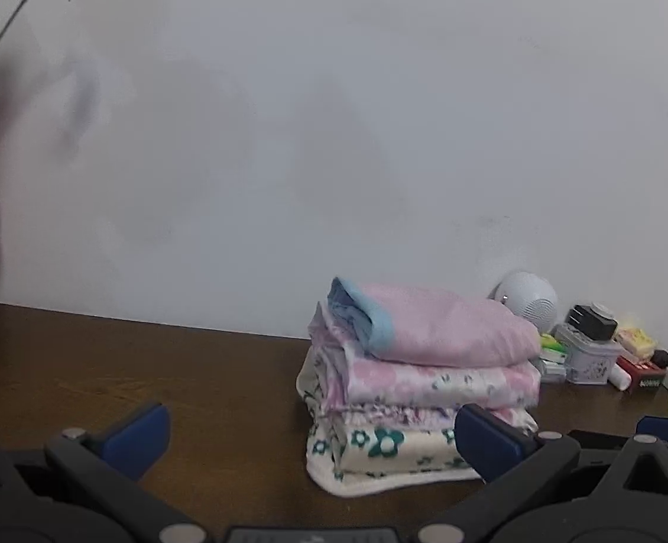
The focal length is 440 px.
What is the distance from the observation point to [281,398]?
0.385m

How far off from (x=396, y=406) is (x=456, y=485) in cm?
10.3

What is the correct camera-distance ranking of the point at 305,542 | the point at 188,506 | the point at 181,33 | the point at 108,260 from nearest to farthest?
1. the point at 305,542
2. the point at 188,506
3. the point at 181,33
4. the point at 108,260

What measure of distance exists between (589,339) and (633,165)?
270 mm

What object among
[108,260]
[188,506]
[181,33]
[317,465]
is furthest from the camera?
[108,260]

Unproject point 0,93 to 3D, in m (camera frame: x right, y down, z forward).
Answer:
(-0.346, -0.197, 0.337)

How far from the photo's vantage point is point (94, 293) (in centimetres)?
43.8

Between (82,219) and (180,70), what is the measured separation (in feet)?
0.609

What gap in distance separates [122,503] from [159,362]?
0.348m

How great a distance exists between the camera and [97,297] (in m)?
0.439

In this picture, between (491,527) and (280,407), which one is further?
(280,407)

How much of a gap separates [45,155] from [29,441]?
0.290m

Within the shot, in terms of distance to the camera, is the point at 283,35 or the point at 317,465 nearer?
the point at 317,465

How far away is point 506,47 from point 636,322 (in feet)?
1.759

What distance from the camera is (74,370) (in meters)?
0.335

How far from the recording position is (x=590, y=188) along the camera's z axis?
0.535 metres

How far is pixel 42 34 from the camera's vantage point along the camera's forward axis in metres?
0.330

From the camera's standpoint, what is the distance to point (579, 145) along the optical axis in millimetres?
506

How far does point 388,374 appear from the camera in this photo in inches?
11.13

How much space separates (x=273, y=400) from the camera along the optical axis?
37.9 cm

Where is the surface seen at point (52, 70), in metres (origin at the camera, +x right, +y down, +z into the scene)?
(-0.282, -0.212, 0.347)

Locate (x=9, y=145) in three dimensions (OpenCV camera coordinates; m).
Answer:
(-0.340, -0.141, 0.360)

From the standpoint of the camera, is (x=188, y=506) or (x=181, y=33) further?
(x=181, y=33)
